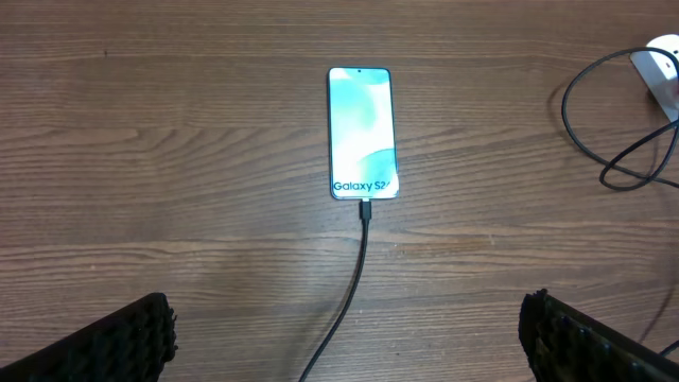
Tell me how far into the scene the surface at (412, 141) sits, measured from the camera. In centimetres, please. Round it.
About 41 cm.

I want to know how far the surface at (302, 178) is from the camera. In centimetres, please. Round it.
Approximately 38 cm.

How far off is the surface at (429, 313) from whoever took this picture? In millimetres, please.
Roughly 372 mm from the viewpoint.

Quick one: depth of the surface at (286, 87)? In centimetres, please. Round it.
It's about 40 cm away.

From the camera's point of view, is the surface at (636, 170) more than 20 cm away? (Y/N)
Y

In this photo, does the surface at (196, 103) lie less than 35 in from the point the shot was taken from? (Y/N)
Y

